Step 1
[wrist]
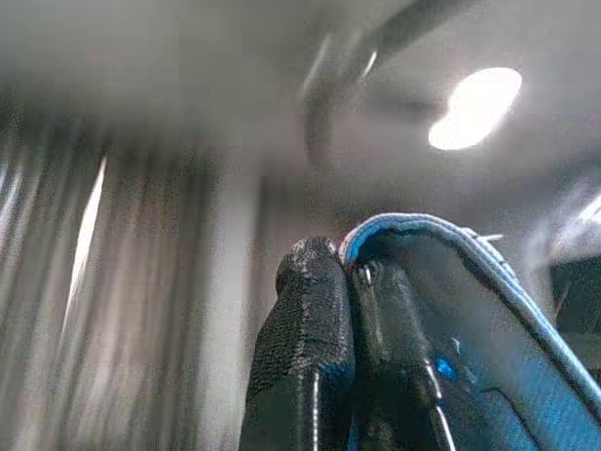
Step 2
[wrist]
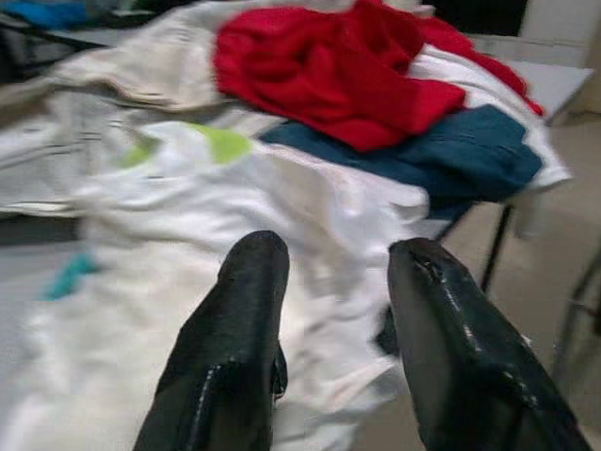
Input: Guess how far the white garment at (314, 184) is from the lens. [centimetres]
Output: 24.0 cm from the camera.
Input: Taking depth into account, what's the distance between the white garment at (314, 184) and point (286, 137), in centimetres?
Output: It comes to 9.8 cm.
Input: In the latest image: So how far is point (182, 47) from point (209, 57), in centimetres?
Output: approx 3.2 cm
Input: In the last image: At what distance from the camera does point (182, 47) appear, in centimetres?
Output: It's about 44.1 cm away.
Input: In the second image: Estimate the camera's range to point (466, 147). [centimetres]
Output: Roughly 30.0 cm.
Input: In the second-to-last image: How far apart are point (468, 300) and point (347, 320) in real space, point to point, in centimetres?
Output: That's roughly 4.2 cm.
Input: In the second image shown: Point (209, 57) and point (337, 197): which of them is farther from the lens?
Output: That would be point (209, 57).
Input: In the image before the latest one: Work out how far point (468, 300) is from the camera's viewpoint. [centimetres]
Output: Approximately 9.2 cm.
